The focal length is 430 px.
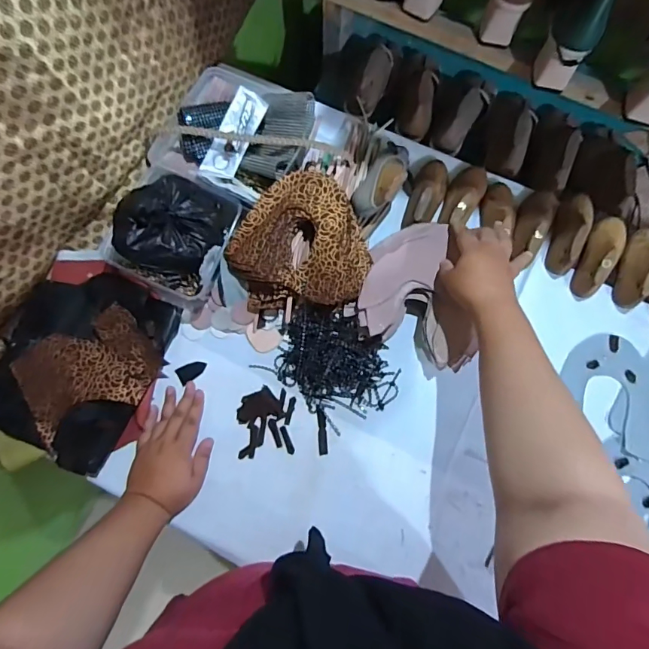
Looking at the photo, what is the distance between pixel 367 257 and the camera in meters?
0.605

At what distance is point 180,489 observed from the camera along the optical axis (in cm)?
53.3

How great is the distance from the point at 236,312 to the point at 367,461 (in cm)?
28.3

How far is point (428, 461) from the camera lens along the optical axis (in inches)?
23.82

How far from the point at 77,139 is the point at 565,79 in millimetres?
662

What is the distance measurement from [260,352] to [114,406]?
211 mm

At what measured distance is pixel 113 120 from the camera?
57.6 centimetres

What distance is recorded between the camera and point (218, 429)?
1.957ft

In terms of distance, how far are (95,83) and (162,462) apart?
0.485 metres

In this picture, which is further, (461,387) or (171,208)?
(461,387)

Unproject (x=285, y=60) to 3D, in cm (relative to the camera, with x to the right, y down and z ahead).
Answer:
(-10.2, -68.3, 108.6)

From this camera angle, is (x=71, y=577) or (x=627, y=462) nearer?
(x=71, y=577)

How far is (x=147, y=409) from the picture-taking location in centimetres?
60.0

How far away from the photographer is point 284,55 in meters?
1.074

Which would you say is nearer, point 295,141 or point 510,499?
point 510,499

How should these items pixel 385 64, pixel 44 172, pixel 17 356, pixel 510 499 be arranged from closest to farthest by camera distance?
1. pixel 510 499
2. pixel 44 172
3. pixel 17 356
4. pixel 385 64

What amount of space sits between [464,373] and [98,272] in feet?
1.876

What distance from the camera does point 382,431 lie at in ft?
2.013

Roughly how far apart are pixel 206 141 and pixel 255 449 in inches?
18.22

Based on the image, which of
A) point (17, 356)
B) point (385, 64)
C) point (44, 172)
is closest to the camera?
point (44, 172)

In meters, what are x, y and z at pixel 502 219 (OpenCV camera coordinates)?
(0.257, -0.153, 0.624)

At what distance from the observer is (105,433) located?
1.862 ft

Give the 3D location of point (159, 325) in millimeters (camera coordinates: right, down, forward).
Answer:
(-236, 1, 602)
